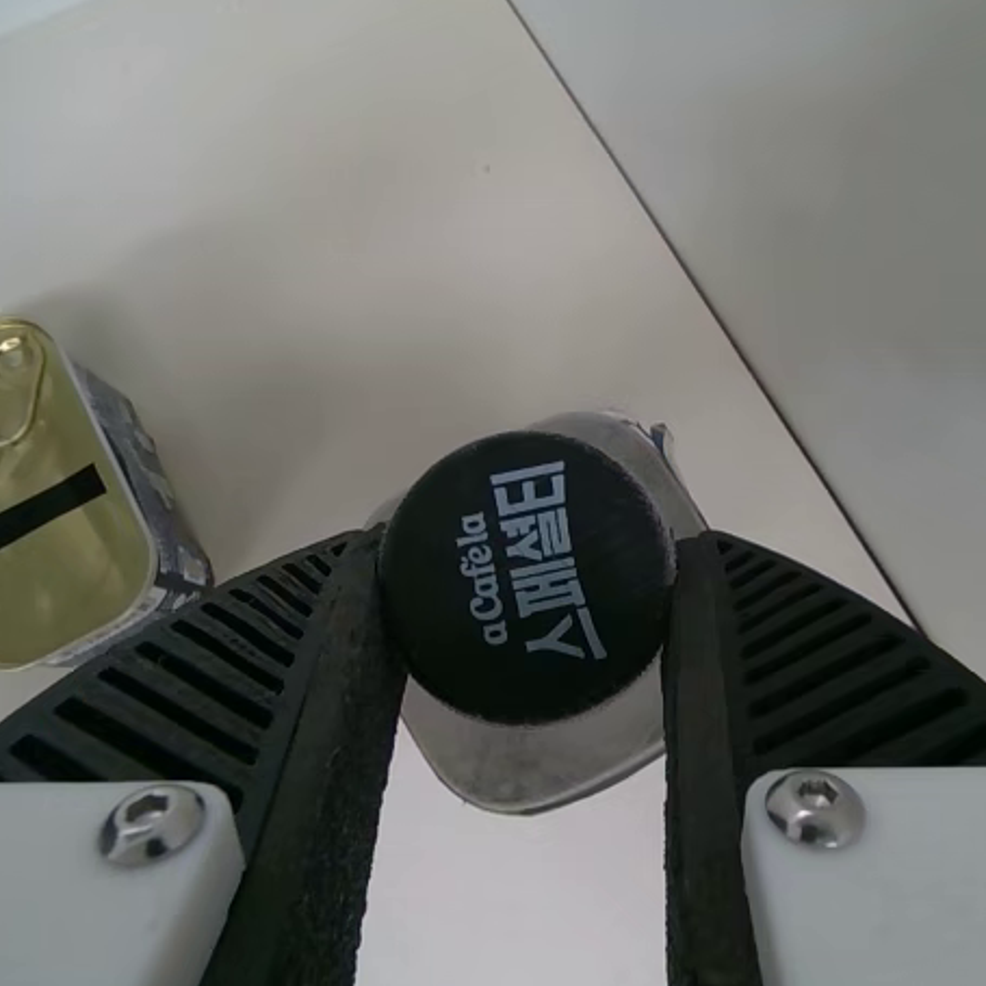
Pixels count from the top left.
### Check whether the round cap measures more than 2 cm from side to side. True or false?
True

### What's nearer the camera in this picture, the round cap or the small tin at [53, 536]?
The round cap

